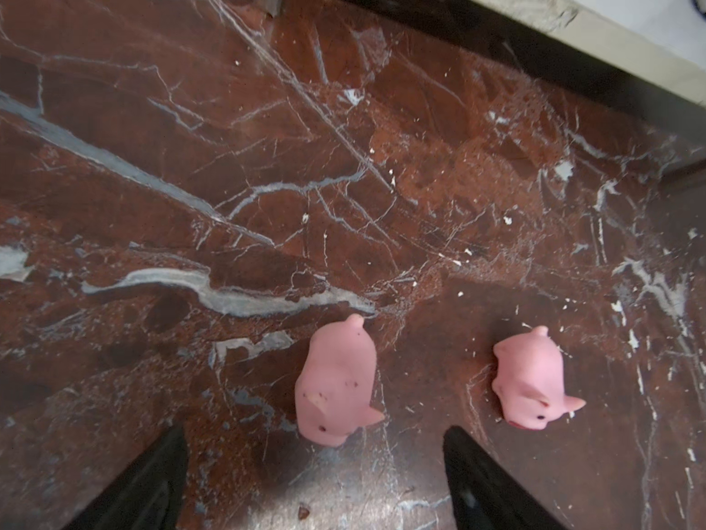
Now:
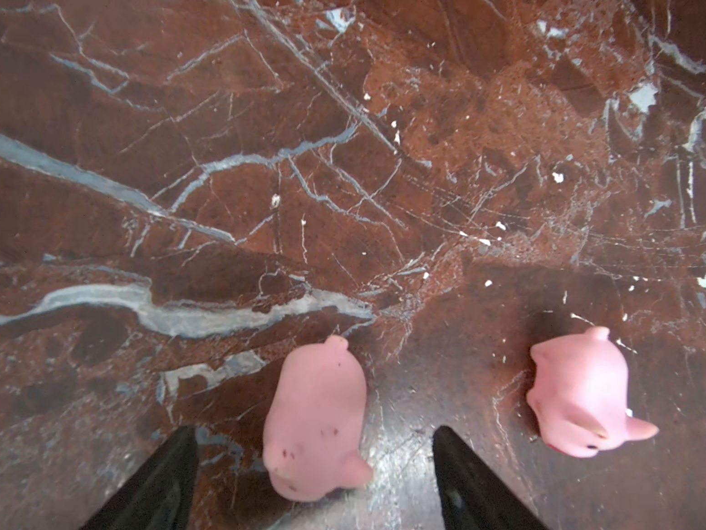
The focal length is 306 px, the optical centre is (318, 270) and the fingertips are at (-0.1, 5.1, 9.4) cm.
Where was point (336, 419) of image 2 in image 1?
[356, 375]
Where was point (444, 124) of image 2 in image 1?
[426, 175]
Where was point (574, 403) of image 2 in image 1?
[526, 382]
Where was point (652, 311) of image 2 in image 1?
[580, 326]
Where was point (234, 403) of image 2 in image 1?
[269, 371]
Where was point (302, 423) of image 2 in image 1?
[332, 374]
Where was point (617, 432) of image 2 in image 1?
[557, 403]
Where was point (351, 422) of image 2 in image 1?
[367, 379]
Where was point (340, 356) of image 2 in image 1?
[359, 329]
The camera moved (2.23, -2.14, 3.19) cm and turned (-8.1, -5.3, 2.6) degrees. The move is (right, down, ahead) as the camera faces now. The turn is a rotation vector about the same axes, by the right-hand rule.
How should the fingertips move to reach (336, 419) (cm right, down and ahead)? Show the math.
Match in image 1: (356, 375)
Lens distortion: small
With the camera's turn undone = (356, 375) rotated by (8.1, 5.3, -2.6) degrees = (387, 327)
Shift in y = 327 − 419 = -92 px
Pixels from centre = 327 − 270 = 57 px
Depth = (focal length × move down − pixels from centre × move ahead) / shift = (306 × (-2.14) − 57 × 3.19) / (-92) = (-654.84 − 181.83) / (-92) = -836.67 / (-92) = 9.1 cm
Right of the camera ≈ 0.5 cm
Down from the camera ≈ 4.1 cm
From the fingertips = (right, down, depth) − fingertips = (0.5, 4.1, 9.1) − (-0.1, 5.1, 9.4) = (0.6, -1.0, -0.3) cm
Between the fingers? maybe
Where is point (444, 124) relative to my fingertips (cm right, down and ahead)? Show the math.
Match in image 1: (426, 175)
Lens distortion: small
With the camera's turn undone = (426, 175) rotated by (8.1, 5.3, -2.6) degrees = (461, 114)
Shift in x = 461 − 444 = 17 px
Pixels from centre = 461 − 318 = 143 px
Depth = (focal length × move right − pixels from centre × move ahead) / shift = (306 × 2.23 − 143 × 3.19) / 17 = (682.38 − 456.17) / 17 = 226.21 / 17 = 13.3 cm
Right of the camera ≈ 5.5 cm
Down from the camera ≈ -6.0 cm
From the fingertips = (right, down, depth) − fingertips = (5.5, -6.0, 13.3) − (-0.1, 5.1, 9.4) = (5.6, -11.1, 3.9) cm
Between the fingers? no
